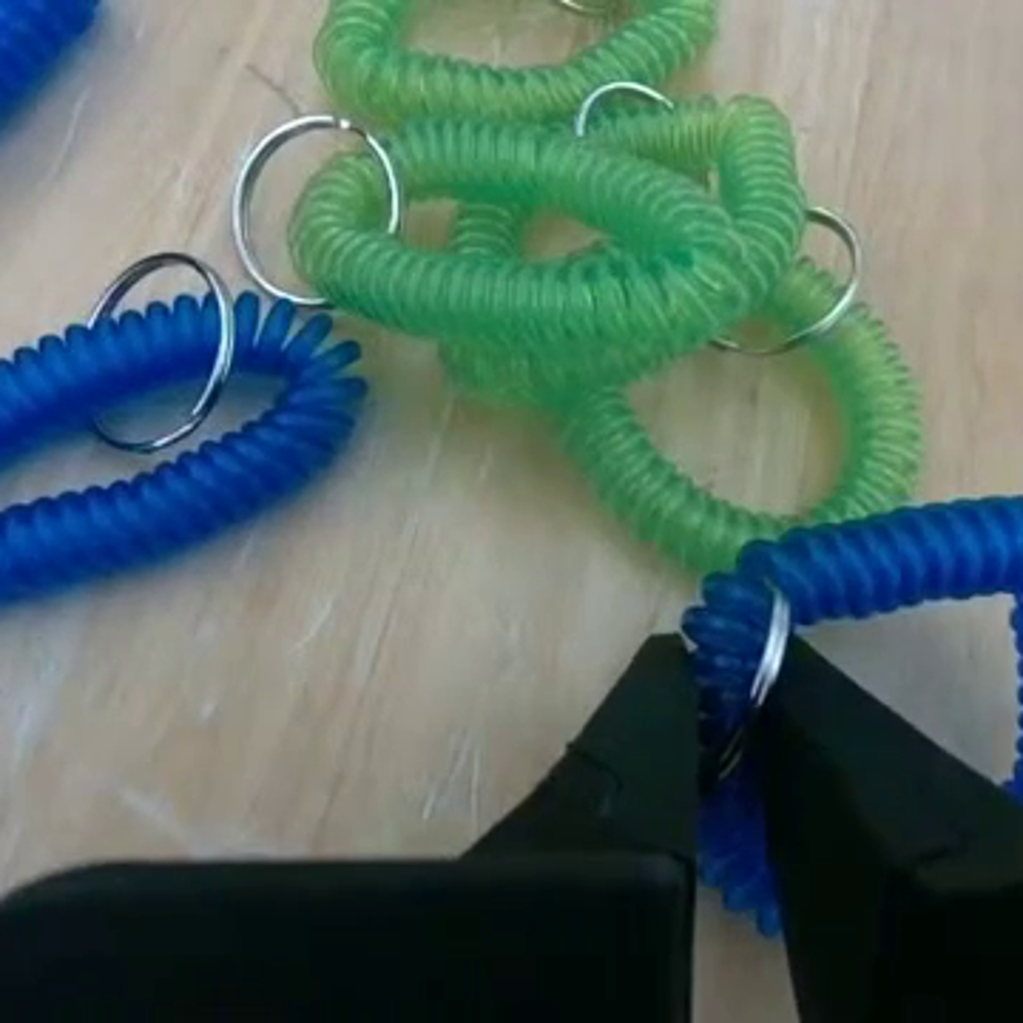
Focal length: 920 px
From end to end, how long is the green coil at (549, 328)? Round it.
6cm
